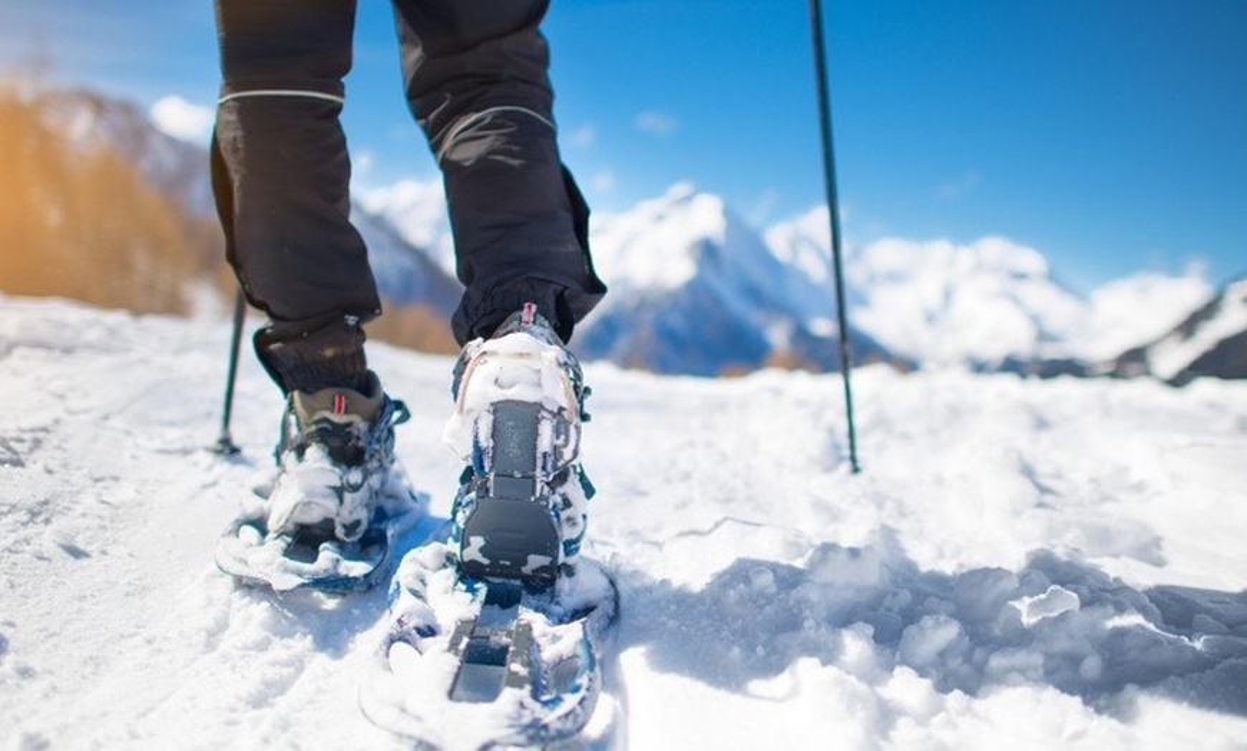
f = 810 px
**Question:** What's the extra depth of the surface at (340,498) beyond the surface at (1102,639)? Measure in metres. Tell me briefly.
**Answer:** Looks like 0.176 meters.

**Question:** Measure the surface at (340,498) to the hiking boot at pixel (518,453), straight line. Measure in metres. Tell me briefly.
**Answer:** Approximately 0.304 meters.

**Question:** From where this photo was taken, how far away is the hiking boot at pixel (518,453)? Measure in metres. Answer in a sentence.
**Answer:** That's 0.827 meters.

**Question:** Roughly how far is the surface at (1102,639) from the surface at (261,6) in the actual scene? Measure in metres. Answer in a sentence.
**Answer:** That's roughly 1.128 meters.

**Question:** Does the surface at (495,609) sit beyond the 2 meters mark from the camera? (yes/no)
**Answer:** No.

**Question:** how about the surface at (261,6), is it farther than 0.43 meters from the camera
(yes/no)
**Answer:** Yes.

